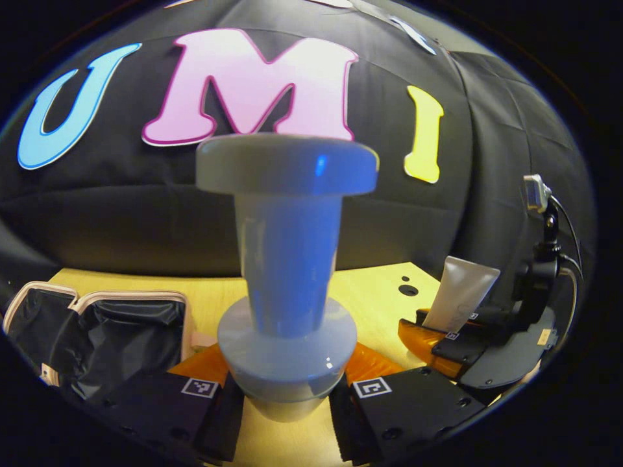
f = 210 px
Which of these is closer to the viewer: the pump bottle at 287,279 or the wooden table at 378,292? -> The pump bottle.
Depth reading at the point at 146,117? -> 20 cm.
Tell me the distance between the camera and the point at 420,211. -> 52 cm.
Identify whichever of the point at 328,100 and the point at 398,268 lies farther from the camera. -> The point at 398,268.
